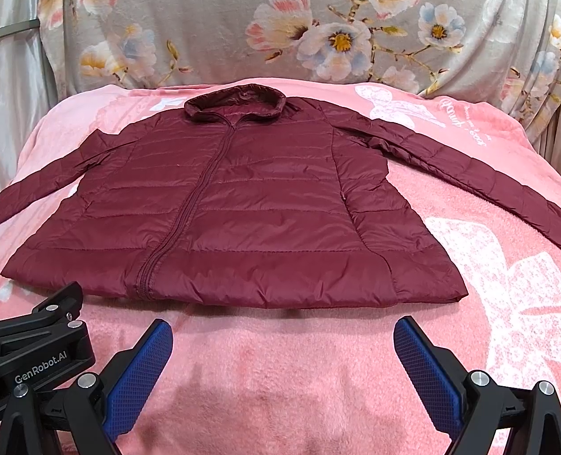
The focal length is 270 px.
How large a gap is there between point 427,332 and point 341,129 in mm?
398

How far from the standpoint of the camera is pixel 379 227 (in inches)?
10.50

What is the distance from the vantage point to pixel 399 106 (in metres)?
0.645

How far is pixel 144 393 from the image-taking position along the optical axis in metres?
0.075

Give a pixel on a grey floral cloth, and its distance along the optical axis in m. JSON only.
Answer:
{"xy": [327, 23], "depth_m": 0.592}

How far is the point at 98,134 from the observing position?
501 mm

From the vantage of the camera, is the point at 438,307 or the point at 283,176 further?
the point at 283,176

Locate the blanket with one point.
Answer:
[527,302]

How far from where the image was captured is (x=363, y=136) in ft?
1.497

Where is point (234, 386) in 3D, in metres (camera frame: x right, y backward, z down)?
(-0.032, -0.168, 0.111)

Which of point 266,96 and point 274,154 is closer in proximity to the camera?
point 274,154

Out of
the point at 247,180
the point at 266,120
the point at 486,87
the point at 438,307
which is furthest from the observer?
the point at 486,87

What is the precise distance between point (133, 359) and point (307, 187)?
0.277 metres

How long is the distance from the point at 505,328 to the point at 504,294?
0.044 metres

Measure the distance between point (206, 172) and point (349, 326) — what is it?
0.274 metres

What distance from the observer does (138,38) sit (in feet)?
1.913

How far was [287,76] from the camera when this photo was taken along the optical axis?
0.736 meters

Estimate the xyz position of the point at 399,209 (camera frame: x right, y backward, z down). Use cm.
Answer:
(13.6, -29.5, -2.2)

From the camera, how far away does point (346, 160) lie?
1.232 feet
